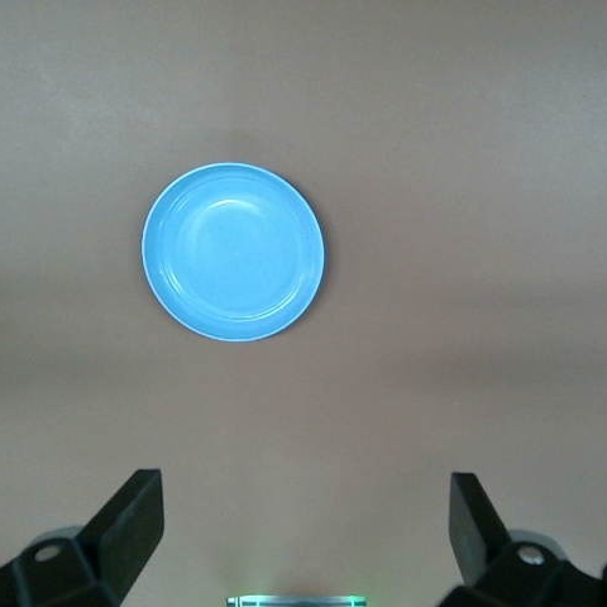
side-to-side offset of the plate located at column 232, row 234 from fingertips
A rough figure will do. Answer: 11 centimeters to the left
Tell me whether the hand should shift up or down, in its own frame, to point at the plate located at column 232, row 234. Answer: up
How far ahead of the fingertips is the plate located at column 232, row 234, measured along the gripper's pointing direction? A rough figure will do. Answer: approx. 40 centimeters
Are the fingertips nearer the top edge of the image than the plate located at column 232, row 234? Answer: no
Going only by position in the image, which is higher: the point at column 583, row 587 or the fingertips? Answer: the fingertips
